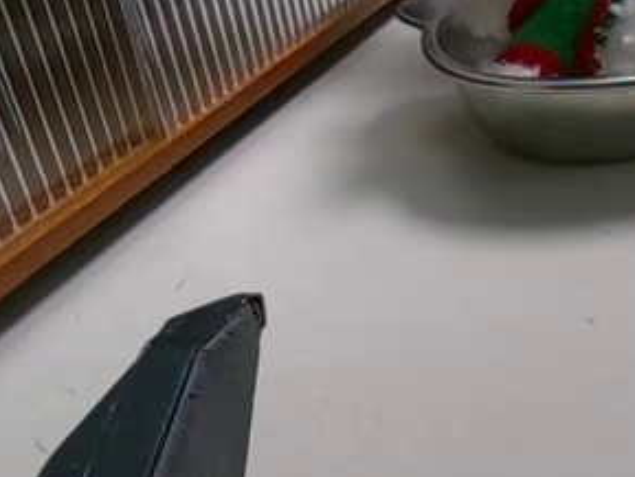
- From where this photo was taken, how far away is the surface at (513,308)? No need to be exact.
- Approx. 0.25 metres.
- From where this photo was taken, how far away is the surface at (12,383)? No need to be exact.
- Approx. 0.25 metres.
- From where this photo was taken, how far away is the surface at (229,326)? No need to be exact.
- Approx. 0.10 metres.
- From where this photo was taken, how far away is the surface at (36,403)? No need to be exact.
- Approx. 0.24 metres.
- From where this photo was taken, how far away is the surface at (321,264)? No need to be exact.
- Approx. 0.28 metres.
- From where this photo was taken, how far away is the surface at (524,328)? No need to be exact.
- Approx. 0.24 metres.
